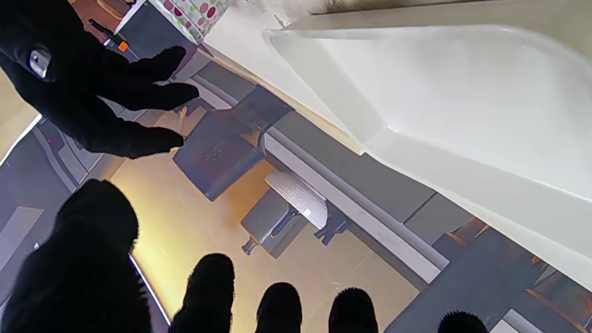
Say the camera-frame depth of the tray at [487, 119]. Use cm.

29.3 centimetres.

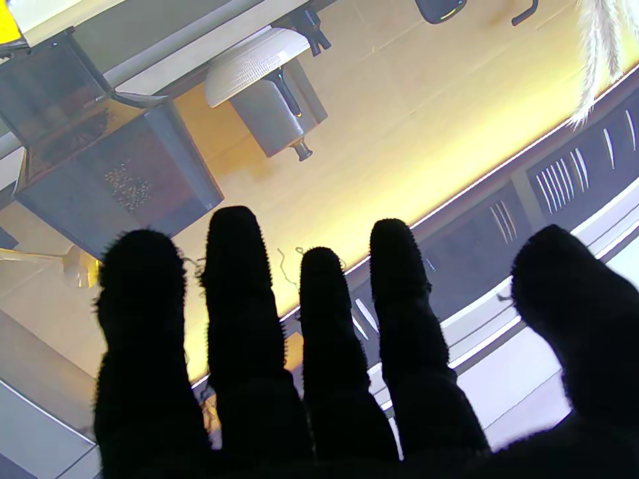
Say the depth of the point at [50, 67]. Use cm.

42.6 centimetres.

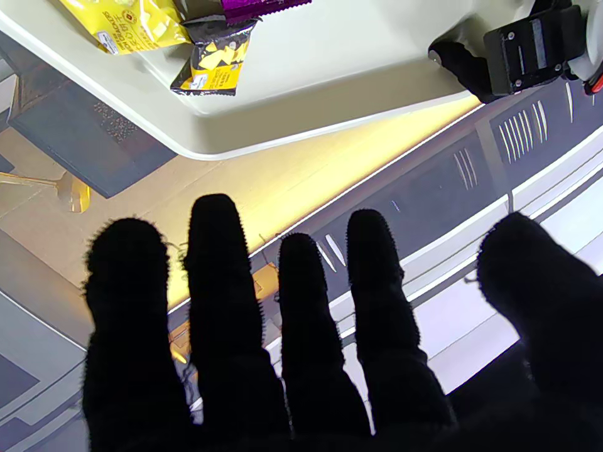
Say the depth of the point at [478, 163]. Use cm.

64.8 centimetres.

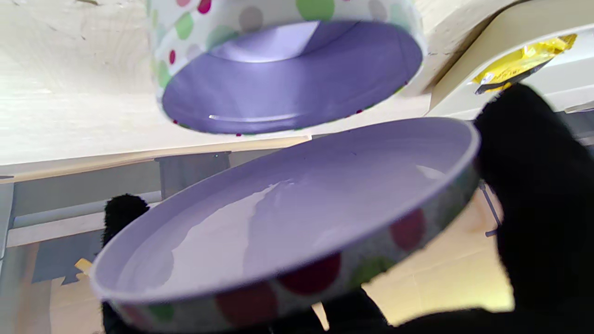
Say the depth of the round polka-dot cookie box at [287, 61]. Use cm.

19.0 centimetres.

